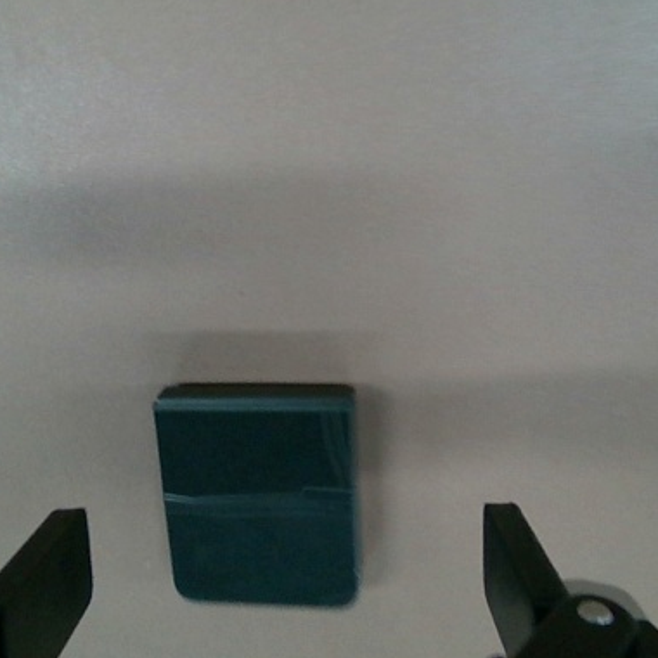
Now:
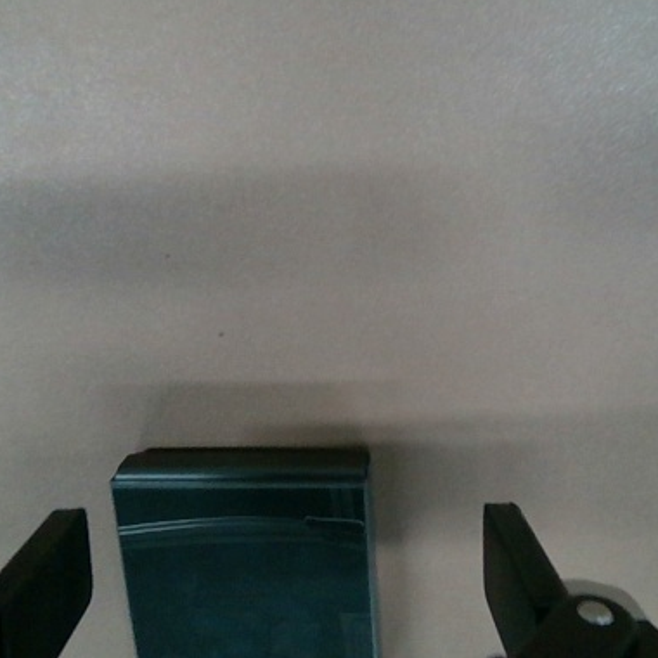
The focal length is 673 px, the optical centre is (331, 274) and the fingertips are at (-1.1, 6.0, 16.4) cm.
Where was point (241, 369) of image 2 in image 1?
[258, 321]
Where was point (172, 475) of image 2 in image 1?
[201, 401]
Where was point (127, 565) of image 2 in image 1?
[163, 475]
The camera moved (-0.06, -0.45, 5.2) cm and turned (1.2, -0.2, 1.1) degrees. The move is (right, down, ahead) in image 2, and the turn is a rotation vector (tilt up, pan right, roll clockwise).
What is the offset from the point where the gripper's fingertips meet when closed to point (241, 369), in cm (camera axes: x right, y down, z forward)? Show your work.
In image 1: (258, 321)
Lens distortion: small
With the camera's turn undone = (258, 321) rotated by (-1.2, 0.2, -1.1) degrees = (261, 337)
Disparity in y = 337 − 369 = -32 px
Pixels from centre = 337 − 274 = 63 px
Depth = (focal length × move down − pixels from centre × move ahead) ÷ disparity = (673 × (-0.45) − 63 × 5.2) ÷ (-32) = (-302.85 − 327.6) ÷ (-32) = -630.45 ÷ (-32) = 19.7 cm
Right of the camera = (x − centre x) × depth ÷ focal length = (241 − 331) × 19.7 ÷ 673 = -2.6 cm
Down from the camera = (y − centre y) × depth ÷ focal length = (369 − 274) × 19.7 ÷ 673 = 2.8 cm
Offset = (right, down, depth) − fingertips = (-2.6, 2.8, 19.7) − (-1.1, 6.0, 16.4) = (-1.5, -3.2, 3.3) cm
Between the fingers? no
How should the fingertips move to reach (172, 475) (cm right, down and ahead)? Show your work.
In image 1: (201, 401)
Lens distortion: small
With the camera's turn undone = (201, 401) rotated by (-1.2, 0.2, -1.1) degrees = (205, 418)
Disparity in y = 418 − 475 = -57 px
Pixels from centre = 418 − 274 = 144 px
Depth = (focal length × move down − pixels from centre × move ahead) ÷ disparity = (673 × (-0.45) − 144 × 5.2) ÷ (-57) = (-302.85 − 748.8) ÷ (-57) = -1051.65 ÷ (-57) = 18.5 cm
Right of the camera = (x − centre x) × depth ÷ focal length = (172 − 331) × 18.5 ÷ 673 = -4.4 cm
Down from the camera = (y − centre y) × depth ÷ focal length = (475 − 274) × 18.5 ÷ 673 = 5.5 cm
Offset = (right, down, depth) − fingertips = (-4.4, 5.5, 18.5) − (-1.1, 6.0, 16.4) = (-3.3, -0.5, 2.1) cm
Between the fingers? no
